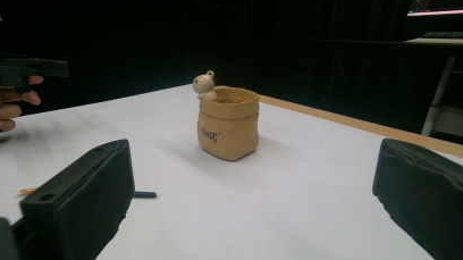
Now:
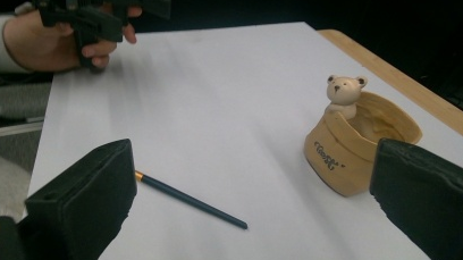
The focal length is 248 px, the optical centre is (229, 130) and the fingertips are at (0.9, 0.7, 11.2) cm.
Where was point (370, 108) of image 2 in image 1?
[231, 98]
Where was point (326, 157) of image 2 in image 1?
[209, 134]
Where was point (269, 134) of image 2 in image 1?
[171, 144]
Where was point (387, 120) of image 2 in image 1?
[242, 100]
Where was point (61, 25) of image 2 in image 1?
out of view
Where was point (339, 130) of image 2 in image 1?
[208, 107]
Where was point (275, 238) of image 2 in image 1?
[182, 196]
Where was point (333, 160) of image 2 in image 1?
[213, 133]
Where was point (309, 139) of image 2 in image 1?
[198, 132]
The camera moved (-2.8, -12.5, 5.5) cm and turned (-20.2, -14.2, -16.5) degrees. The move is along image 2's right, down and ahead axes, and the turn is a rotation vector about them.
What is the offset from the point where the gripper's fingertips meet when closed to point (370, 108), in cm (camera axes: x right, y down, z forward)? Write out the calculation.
Same point in image 1: (231, 98)
Lens distortion: small
Without the rotation = (231, 98) rotated by (20.2, 14.2, 16.5) degrees = (322, 10)
Shift in y = 10 − 108 = -98 px
Pixels from centre = 10 − 130 = -120 px
Depth = (focal length × move down − pixels from centre × move ahead) / shift = (248 × (-12.5) − (-120) × 5.5) / (-98) = (-3100 − (-660)) / (-98) = -2440 / (-98) = 24.9 cm
Right of the camera = (x − centre x) × depth / focal length = (370 − 229) × 24.9 / 248 = 14.2 cm
Down from the camera = (y − centre y) × depth / focal length = (108 − 130) × 24.9 / 248 = -2.2 cm
From the fingertips = (right, down, depth) − fingertips = (14.2, -2.2, 24.9) − (0.9, 0.7, 11.2) = (13.3, -2.9, 13.7) cm
Between the fingers? no
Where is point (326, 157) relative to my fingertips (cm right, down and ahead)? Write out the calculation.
Same point in image 1: (209, 134)
Lens distortion: small
Without the rotation = (209, 134) rotated by (20.2, 14.2, 16.5) degrees = (284, 46)
Shift in y = 46 − 157 = -111 px
Pixels from centre = 46 − 130 = -84 px
Depth = (focal length × move down − pixels from centre × move ahead) / shift = (248 × (-12.5) − (-84) × 5.5) / (-111) = (-3100 − (-462)) / (-111) = -2638 / (-111) = 23.8 cm
Right of the camera = (x − centre x) × depth / focal length = (326 − 229) × 23.8 / 248 = 9.3 cm
Down from the camera = (y − centre y) × depth / focal length = (157 − 130) × 23.8 / 248 = 2.6 cm
From the fingertips = (right, down, depth) − fingertips = (9.3, 2.6, 23.8) − (0.9, 0.7, 11.2) = (8.4, 1.9, 12.6) cm
Between the fingers? no
